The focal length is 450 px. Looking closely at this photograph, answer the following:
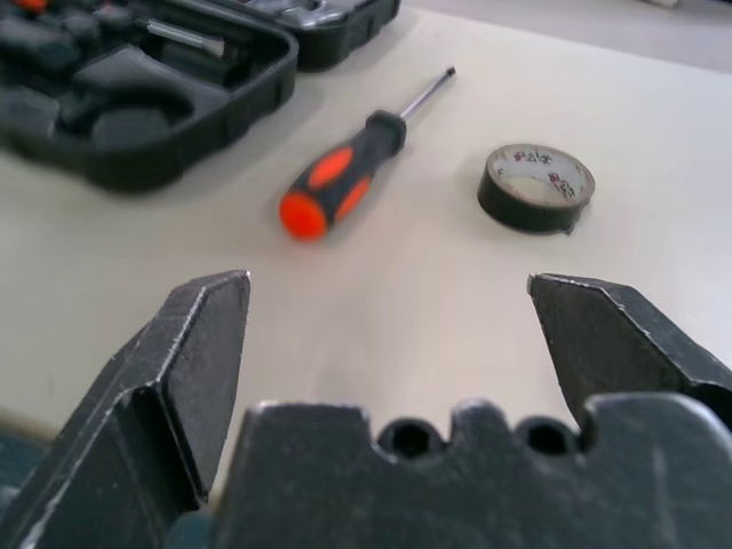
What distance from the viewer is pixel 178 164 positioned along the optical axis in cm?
21.8

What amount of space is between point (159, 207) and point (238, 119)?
63 millimetres

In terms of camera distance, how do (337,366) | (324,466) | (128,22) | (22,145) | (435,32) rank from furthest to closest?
(435,32) → (128,22) → (22,145) → (337,366) → (324,466)

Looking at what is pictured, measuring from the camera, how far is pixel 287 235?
0.214 metres

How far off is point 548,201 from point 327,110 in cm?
14.7

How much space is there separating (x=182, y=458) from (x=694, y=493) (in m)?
0.061

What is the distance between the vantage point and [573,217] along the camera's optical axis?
22.7 centimetres

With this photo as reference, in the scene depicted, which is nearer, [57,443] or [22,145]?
[57,443]

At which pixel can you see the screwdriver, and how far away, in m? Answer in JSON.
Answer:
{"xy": [342, 184], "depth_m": 0.212}

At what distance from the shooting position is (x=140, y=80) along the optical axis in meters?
0.246

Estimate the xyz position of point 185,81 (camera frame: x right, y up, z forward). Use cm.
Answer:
(-9.6, 10.5, 24.8)

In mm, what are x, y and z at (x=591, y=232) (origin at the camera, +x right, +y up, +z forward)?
(118, 20, 231)

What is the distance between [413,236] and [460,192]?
47 mm

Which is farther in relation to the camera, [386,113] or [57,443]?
[386,113]

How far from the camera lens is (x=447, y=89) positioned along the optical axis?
318 millimetres

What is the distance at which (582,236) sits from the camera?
0.751ft

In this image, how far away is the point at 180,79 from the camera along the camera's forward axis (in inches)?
9.82

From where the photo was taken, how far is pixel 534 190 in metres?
0.241
